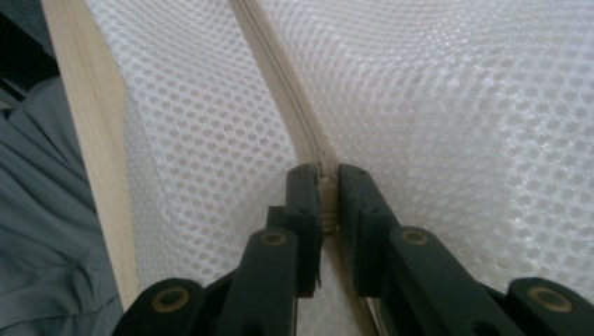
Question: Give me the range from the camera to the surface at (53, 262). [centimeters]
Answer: 19.4 cm.

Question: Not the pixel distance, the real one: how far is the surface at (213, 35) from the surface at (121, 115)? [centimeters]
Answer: 6.5 cm.

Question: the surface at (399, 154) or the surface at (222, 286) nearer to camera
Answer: The surface at (222, 286).

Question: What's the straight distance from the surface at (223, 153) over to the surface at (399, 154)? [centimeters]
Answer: 5.4 cm.

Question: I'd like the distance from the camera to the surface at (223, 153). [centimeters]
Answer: 9.1 cm.

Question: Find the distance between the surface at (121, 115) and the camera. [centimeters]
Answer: 14.0 cm.

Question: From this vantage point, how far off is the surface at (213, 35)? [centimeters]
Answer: 10.8 cm.

